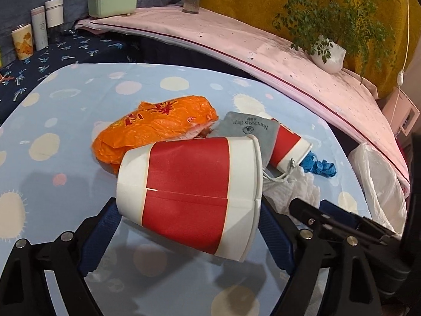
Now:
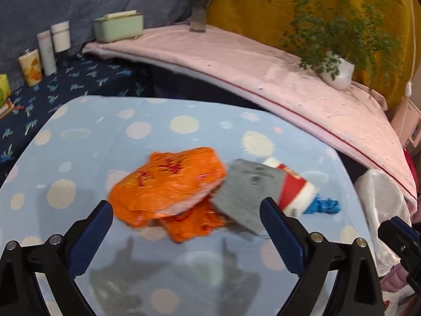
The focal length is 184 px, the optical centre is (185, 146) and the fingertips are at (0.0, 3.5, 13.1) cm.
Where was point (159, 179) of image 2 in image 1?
[148, 118]
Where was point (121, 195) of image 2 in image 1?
[105, 136]
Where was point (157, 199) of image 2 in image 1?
[144, 135]
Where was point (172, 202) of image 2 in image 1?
[160, 138]
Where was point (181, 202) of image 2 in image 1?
[170, 139]
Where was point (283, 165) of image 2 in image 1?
[275, 119]
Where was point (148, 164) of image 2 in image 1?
[137, 110]
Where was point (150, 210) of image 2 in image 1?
[136, 146]
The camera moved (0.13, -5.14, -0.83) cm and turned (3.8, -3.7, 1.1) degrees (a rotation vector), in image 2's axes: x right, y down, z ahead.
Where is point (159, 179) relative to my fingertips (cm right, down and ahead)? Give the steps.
Same point in image 1: (148, 118)
Lens distortion: small
Without the rotation = (148, 118) rotated by (-3.8, 3.7, -1.1) degrees = (160, 131)
Shift in y = 131 - 179 = -48 px
Pixels from centre = 131 - 146 = -15 px
Depth = (focal length × move down - pixels from centre × move ahead) / shift = (184 × (-5.14) - (-15) × (-0.83)) / (-48) = (-945.76 - 12.45) / (-48) = -958.21 / (-48) = 20.0 cm
Right of the camera = (x - centre x) × depth / focal length = (159 - 185) × 20.0 / 184 = -2.8 cm
Down from the camera = (y - centre y) × depth / focal length = (179 - 146) × 20.0 / 184 = 3.6 cm
From the fingertips = (right, down, depth) - fingertips = (-2.8, 3.6, 20.0) - (0.0, 3.5, 13.1) = (-2.8, 0.1, 6.9) cm
Between the fingers? no
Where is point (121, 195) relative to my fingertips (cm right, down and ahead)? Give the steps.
Same point in image 1: (105, 136)
Lens distortion: too large to triangulate
Depth ≈ 19.0 cm
Right of the camera ≈ -7.1 cm
Down from the camera ≈ 5.4 cm
From the fingertips = (right, down, depth) - fingertips = (-7.1, 5.4, 19.0) - (0.0, 3.5, 13.1) = (-7.1, 1.9, 5.9) cm
Between the fingers? no
